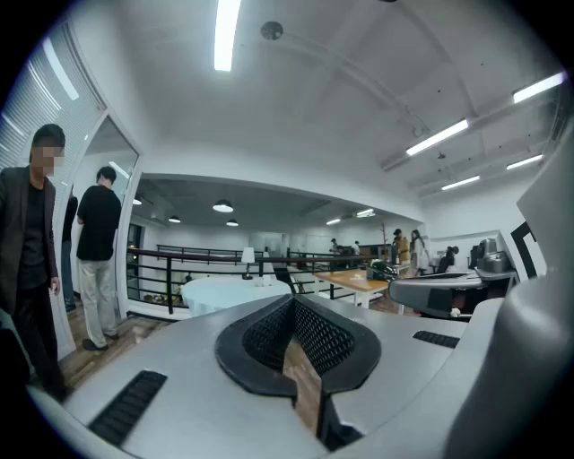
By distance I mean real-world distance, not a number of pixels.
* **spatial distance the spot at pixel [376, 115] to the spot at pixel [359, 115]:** 0.4 metres
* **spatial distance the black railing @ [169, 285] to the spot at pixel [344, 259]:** 2.9 metres
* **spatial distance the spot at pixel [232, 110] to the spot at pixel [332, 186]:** 2.4 metres
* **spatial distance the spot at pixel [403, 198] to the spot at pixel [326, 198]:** 3.1 metres
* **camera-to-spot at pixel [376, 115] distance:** 2.0 metres
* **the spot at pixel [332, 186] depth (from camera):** 2.5 metres
